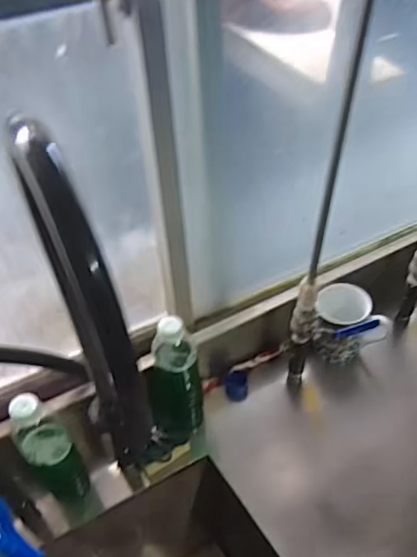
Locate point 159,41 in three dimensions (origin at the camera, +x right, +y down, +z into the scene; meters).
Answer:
(-0.041, -0.222, 0.661)

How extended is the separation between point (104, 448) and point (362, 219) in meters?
0.633

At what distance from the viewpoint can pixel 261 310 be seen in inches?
35.02

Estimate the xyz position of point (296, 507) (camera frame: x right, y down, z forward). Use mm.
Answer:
(128, 336, 752)

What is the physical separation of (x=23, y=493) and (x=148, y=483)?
17.5 centimetres

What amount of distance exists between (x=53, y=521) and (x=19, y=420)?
23.6cm

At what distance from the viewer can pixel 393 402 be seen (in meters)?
0.912

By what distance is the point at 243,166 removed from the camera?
2.799 feet

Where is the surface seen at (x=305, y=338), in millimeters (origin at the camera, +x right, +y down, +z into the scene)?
(144, 92, 812)

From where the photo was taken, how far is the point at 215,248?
90.6 cm

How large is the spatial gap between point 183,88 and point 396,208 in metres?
0.496

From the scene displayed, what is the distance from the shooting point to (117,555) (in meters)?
1.002

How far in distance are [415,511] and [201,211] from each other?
53.5 cm

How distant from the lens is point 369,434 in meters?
0.870

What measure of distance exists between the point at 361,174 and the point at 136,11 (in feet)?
1.851

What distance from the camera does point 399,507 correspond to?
0.719 meters

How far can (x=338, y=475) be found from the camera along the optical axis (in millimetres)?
780

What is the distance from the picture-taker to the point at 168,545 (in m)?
1.021
